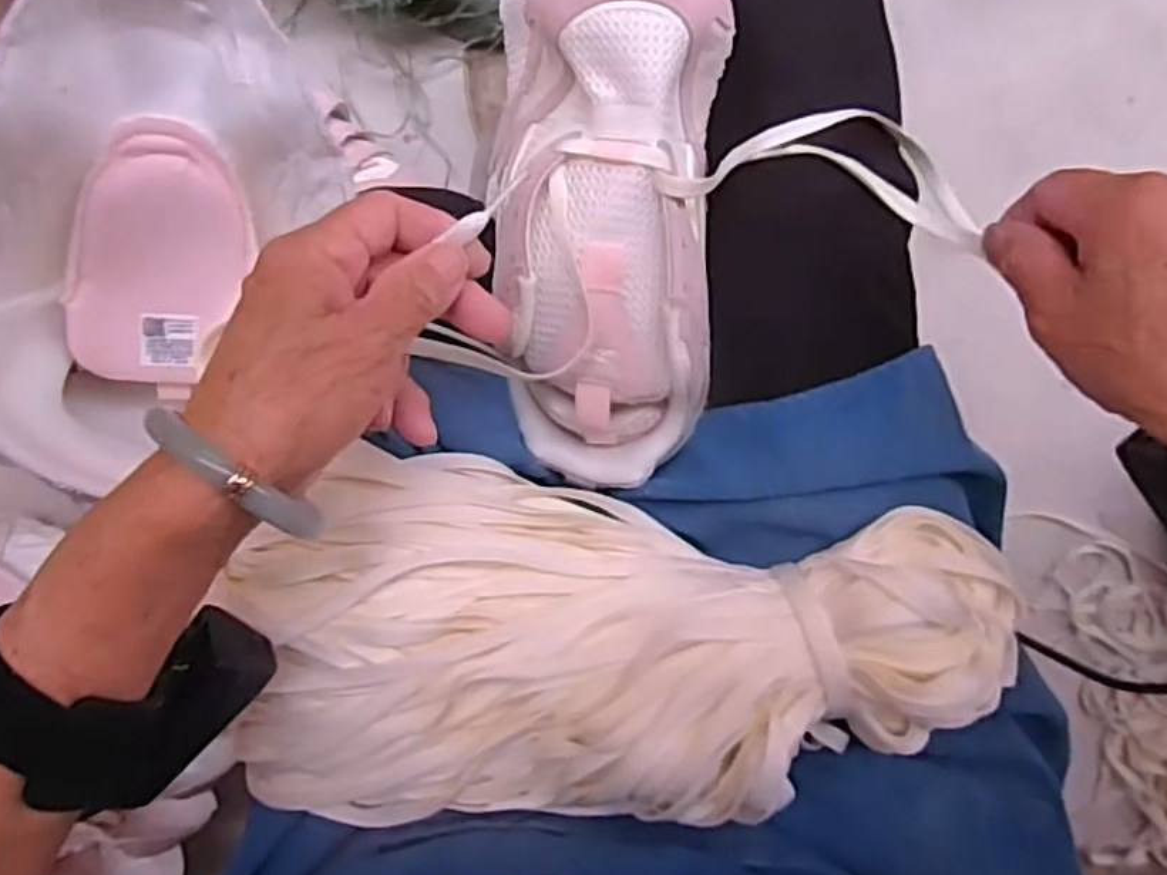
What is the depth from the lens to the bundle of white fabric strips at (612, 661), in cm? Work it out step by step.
Edges: (209, 596), (1016, 596)
Actual size across the view ≈ 32.3 cm
Apparent size = 1016 - 209 = 807 px
Focal length ≈ 880 px
Distance from the camera = focal length * actual size / apparent size = 880 * 32.3 / 807 = 35.2 cm
